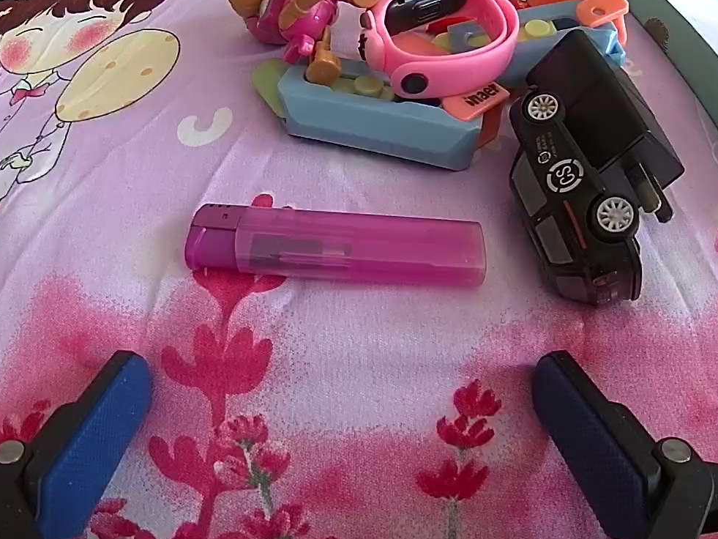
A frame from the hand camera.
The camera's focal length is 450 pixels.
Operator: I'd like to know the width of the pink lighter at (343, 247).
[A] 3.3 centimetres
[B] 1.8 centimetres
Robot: [B] 1.8 centimetres
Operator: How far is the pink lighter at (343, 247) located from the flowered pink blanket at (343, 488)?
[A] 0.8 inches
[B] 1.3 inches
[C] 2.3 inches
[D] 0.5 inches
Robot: [C] 2.3 inches
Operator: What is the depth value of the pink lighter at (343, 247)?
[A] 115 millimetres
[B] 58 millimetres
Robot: [A] 115 millimetres
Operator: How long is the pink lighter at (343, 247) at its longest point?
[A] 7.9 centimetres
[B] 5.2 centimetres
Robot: [A] 7.9 centimetres
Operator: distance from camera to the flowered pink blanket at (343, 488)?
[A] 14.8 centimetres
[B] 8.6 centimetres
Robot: [B] 8.6 centimetres
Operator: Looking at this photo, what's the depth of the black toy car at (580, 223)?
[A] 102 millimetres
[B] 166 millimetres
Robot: [A] 102 millimetres
